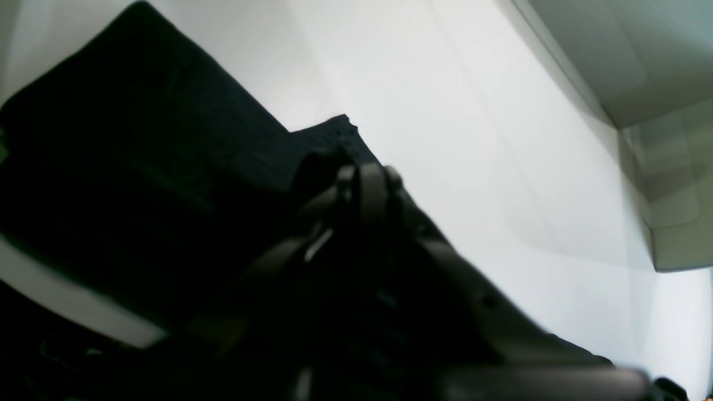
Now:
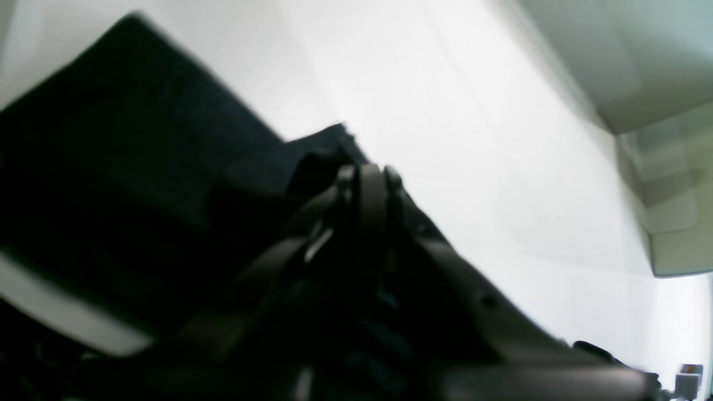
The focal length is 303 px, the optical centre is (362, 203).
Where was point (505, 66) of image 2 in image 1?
[508, 60]
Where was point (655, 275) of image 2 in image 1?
[656, 270]
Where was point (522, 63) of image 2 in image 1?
[526, 57]
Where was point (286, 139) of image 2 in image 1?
[290, 129]
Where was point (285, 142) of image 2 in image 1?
[289, 132]
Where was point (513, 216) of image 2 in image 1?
[516, 210]
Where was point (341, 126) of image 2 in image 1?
[342, 117]
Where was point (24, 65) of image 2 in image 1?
[30, 56]
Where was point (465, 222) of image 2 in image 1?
[468, 216]
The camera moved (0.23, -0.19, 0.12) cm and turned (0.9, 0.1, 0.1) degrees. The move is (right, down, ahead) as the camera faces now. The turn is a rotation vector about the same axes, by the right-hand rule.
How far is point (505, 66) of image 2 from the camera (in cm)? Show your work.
Same point in image 1: (508, 60)
Lens distortion: small
Without the rotation = (508, 60) rotated by (-0.9, -0.1, -0.1) degrees = (506, 66)
Parallax in x = 506 - 505 = 1 px, too small to triangulate
Depth ~ 48.7 cm
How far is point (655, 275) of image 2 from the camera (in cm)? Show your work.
Same point in image 1: (656, 270)
Lens distortion: small
Without the rotation = (656, 270) rotated by (-0.9, -0.1, -0.1) degrees = (656, 274)
Parallax in x = 656 - 655 = 1 px, too small to triangulate
Depth ~ 62.7 cm
